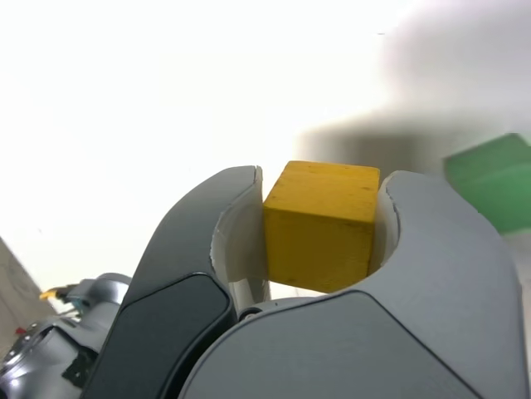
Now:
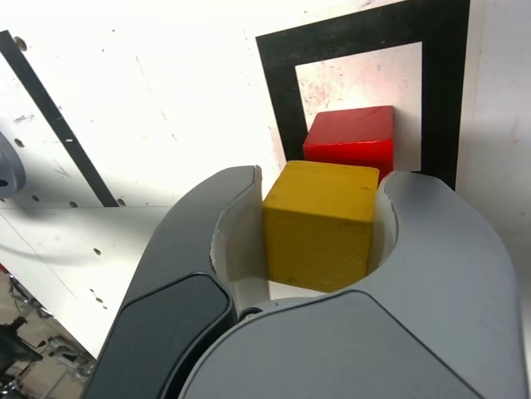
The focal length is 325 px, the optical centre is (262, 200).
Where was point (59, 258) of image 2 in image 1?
hidden
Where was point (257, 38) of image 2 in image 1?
hidden
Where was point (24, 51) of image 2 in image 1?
hidden
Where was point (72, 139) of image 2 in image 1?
hidden
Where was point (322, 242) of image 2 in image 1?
moved
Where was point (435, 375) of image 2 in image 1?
on the gripper
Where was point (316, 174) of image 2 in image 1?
moved
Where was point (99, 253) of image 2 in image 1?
hidden
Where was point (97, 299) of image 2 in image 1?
out of view
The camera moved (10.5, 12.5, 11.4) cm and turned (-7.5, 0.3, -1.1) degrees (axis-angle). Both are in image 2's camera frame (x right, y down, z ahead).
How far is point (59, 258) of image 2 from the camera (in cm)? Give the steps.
In image 1: hidden, so can't triangulate
Estimated depth ≈ 40.0 cm
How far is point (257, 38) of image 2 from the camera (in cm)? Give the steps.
In image 1: hidden, so can't triangulate
Estimated depth ≈ 17.0 cm
